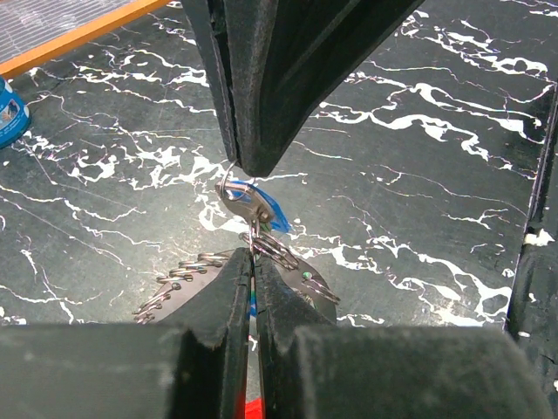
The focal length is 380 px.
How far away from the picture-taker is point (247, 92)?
3.87 inches

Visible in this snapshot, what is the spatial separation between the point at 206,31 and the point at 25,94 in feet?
1.26

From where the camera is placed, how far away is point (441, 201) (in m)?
0.28

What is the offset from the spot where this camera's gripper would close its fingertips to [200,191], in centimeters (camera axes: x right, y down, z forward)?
(-5.3, -3.3, 15.0)

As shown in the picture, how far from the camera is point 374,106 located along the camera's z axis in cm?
33.8

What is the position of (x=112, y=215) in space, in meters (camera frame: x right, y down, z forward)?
(-0.133, 0.005, 0.292)

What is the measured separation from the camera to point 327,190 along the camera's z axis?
293 mm

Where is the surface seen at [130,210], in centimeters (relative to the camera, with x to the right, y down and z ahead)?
(-11.8, 0.1, 29.3)

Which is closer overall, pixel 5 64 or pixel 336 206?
pixel 336 206

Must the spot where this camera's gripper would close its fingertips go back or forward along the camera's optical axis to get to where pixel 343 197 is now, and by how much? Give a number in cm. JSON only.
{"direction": "forward", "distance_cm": 14.0}

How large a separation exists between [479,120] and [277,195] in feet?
0.59

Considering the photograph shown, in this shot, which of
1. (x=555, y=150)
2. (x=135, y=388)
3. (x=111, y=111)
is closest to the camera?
(x=135, y=388)

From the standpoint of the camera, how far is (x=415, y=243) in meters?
0.27

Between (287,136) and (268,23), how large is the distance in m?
0.05

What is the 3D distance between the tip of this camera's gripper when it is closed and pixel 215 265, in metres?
0.02

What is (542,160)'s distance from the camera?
0.977 feet

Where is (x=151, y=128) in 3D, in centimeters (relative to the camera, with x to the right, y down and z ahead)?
(-11.8, -7.4, 34.1)

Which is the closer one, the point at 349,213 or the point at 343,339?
the point at 343,339

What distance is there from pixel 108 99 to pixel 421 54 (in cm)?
31.0

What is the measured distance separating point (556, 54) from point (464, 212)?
0.21m

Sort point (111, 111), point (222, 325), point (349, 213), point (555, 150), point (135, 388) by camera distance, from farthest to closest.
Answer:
1. point (111, 111)
2. point (555, 150)
3. point (349, 213)
4. point (222, 325)
5. point (135, 388)

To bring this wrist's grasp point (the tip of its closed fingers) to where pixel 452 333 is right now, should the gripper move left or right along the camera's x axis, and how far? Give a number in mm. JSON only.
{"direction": "right", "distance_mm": 26}

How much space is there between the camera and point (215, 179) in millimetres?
305

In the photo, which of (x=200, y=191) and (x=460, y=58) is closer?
(x=200, y=191)

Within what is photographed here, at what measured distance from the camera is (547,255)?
25.9 cm

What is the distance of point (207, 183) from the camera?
0.30 m

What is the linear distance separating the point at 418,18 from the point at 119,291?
392mm
